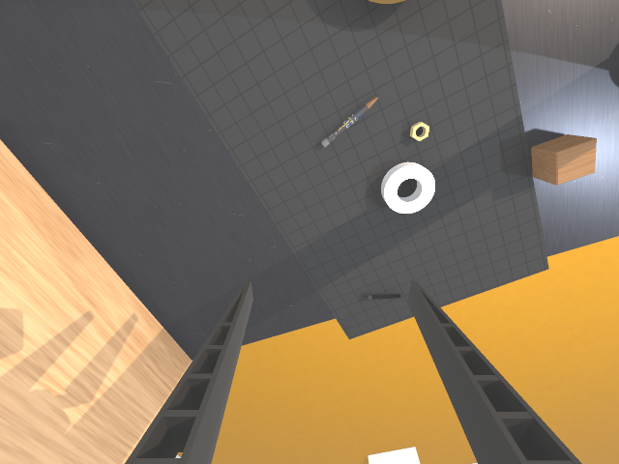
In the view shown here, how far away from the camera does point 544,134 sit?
0.34 metres

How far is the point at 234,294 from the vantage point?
1.513ft

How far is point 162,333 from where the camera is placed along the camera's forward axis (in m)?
0.49

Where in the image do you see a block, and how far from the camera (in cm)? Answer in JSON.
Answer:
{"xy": [564, 159], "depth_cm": 31.0}

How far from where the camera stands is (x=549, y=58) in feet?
0.99

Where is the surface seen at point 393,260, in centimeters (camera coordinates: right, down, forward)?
(13.2, 4.5, 42.4)

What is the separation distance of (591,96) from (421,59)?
8.30 inches

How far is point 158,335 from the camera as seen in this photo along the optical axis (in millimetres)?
482

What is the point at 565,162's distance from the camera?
1.023ft

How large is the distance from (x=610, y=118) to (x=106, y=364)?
73.9 cm

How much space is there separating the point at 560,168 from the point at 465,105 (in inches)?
5.19

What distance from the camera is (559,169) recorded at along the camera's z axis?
0.32 m

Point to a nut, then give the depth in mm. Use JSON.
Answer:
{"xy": [423, 134], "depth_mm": 335}

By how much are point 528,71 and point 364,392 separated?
7.393 feet

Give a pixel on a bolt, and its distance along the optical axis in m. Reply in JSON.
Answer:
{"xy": [389, 296], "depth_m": 0.445}

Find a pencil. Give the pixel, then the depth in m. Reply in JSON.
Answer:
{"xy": [348, 122], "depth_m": 0.329}

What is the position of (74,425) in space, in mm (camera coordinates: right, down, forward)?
(-286, 236, 327)

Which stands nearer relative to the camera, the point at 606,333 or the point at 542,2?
the point at 542,2

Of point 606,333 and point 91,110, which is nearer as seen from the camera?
point 91,110

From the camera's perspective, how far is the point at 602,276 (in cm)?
154.6

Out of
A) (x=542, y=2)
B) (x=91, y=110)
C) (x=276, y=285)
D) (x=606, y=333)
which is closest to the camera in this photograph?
(x=542, y=2)
